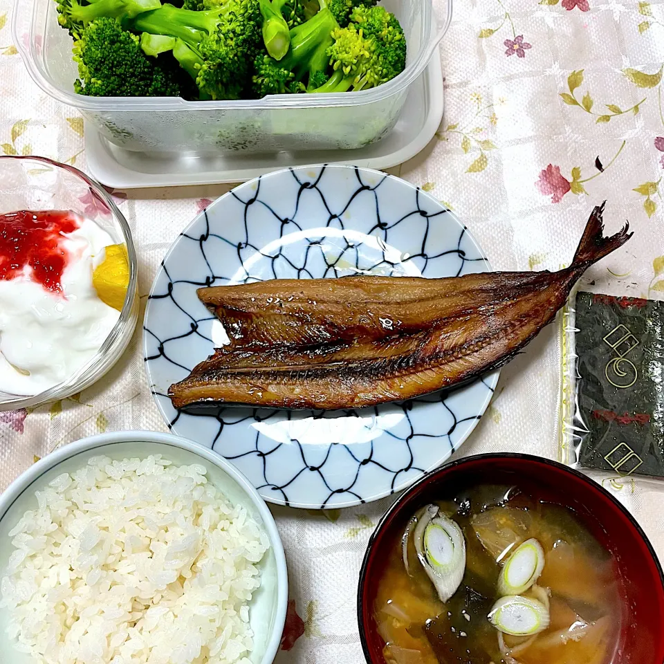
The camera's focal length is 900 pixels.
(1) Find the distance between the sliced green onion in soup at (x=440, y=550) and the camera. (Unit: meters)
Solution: Its depth is about 0.369 meters.
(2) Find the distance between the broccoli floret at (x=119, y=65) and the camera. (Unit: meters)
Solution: Its depth is about 0.381 meters.
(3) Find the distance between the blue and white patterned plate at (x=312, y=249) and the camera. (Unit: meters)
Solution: Its depth is about 0.423 meters.
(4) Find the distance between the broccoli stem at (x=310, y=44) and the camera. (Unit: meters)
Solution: Its depth is about 0.395 meters.
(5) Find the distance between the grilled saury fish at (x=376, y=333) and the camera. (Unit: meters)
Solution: Its depth is about 0.401 meters.
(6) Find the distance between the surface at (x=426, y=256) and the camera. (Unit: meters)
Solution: Its depth is about 0.418 meters.
